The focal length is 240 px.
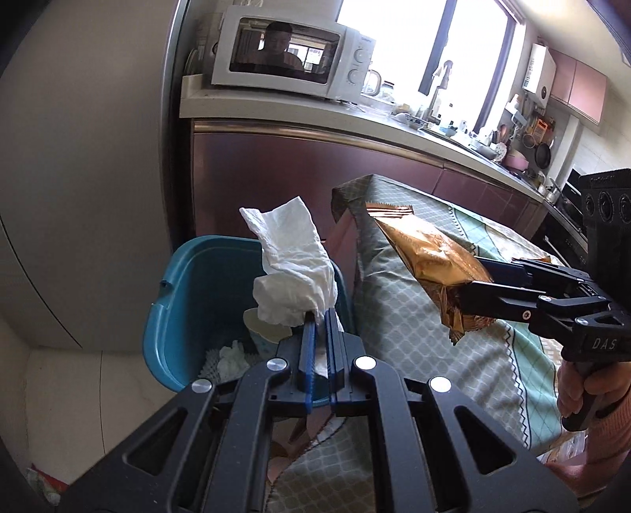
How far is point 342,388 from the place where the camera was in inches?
2.77

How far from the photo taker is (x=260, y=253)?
0.311 meters

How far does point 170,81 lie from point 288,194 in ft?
1.272

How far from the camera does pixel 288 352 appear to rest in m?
0.089

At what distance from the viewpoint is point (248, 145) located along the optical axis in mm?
462

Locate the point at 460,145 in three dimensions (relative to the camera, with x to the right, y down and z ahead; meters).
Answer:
(0.848, -0.654, 1.168)

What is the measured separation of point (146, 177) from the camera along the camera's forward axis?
1.110 feet

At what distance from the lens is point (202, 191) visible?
49.9 centimetres

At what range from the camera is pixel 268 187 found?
554 millimetres

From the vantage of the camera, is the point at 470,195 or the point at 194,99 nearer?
the point at 194,99

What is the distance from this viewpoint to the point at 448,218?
15.57 inches

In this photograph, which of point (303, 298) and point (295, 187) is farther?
point (295, 187)

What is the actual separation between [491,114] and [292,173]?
74.85 inches

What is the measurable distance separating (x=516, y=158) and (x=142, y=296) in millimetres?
2461

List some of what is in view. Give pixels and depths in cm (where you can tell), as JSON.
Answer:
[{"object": "green patterned cloth", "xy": [453, 348]}, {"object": "crumpled white tissue", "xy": [291, 269], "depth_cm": 11.7}, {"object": "microwave", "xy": [291, 51], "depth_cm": 48.4}, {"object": "kitchen counter", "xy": [316, 111], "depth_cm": 45.6}, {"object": "blue trash bin", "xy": [184, 300]}, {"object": "wrapper", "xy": [430, 256]}]

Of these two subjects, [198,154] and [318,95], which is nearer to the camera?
[198,154]

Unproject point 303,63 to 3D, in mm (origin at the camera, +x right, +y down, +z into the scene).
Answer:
(-40, -531, 518)

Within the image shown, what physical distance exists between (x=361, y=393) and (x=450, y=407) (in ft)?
0.096
